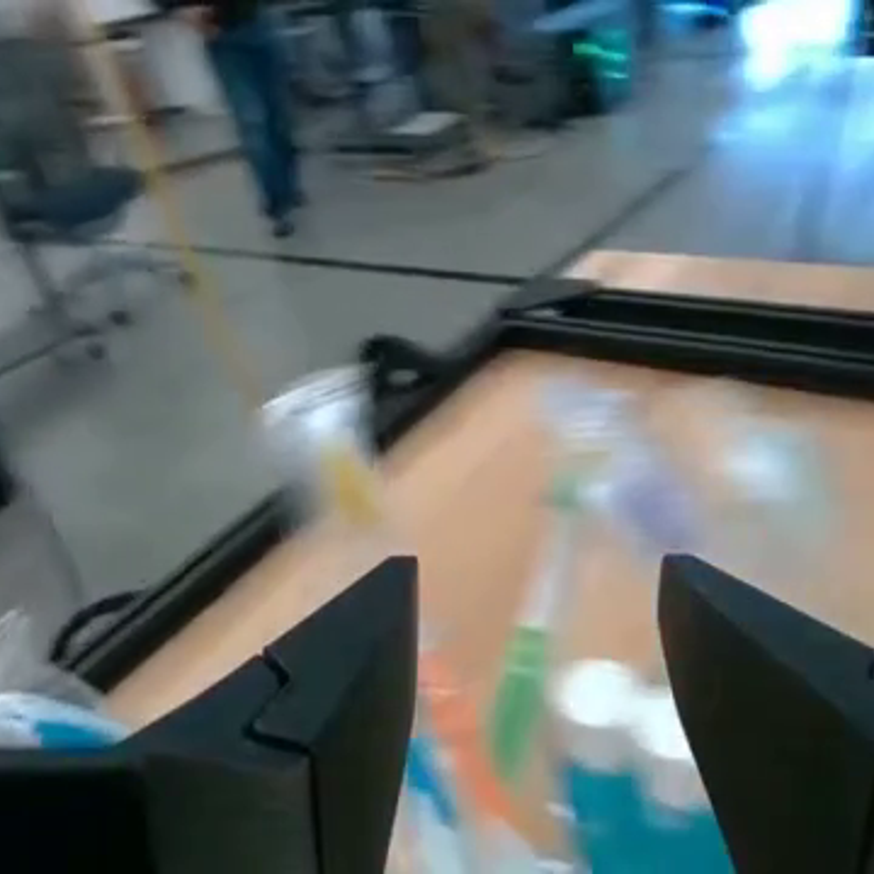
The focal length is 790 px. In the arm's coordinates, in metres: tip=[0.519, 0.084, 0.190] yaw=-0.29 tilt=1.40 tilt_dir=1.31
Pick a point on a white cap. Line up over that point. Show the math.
White cap: pixel (593, 690)
Spot straight below the gripper: below the image
Error right in the image ≈ 0.009 m
Error up in the image ≈ 0.063 m
Image right, in the arm's axes = (cos(yaw), sin(yaw)) = (cos(-0.29), sin(-0.29)) = (0.958, -0.286)
Image up, in the arm's axes = (-sin(yaw), cos(yaw)) = (0.286, 0.958)
Move = error right × image right + error up × image up = 0.009 × (0.958, -0.286) + 0.063 × (0.286, 0.958) = (0.027, 0.058) m
Goal = tip + move = (0.519, 0.084) + (0.027, 0.058) = (0.546, 0.142) m
Distance to move = √(0.027² + 0.058²) = 0.064 m
Lined up before the move (within 0.02 m)? 0.064 ≥ 0.02, so no
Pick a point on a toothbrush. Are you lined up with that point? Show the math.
Toothbrush: pixel (523, 680)
Spot straight below the gripper: below the image
Error right in the image ≈ -0.010 m
Error up in the image ≈ 0.074 m
Image right, in the arm's axes = (cos(yaw), sin(yaw)) = (cos(-0.29), sin(-0.29)) = (0.958, -0.286)
Image up, in the arm's axes = (-sin(yaw), cos(yaw)) = (0.286, 0.958)
Move = error right × image right + error up × image up = -0.010 × (0.958, -0.286) + 0.074 × (0.286, 0.958) = (0.012, 0.074) m
Goal = tip + move = (0.519, 0.084) + (0.012, 0.074) = (0.531, 0.158) m
Distance to move = √(0.012² + 0.074²) = 0.075 m
Lined up (within 0.02 m)? 0.075 ≥ 0.02, so no
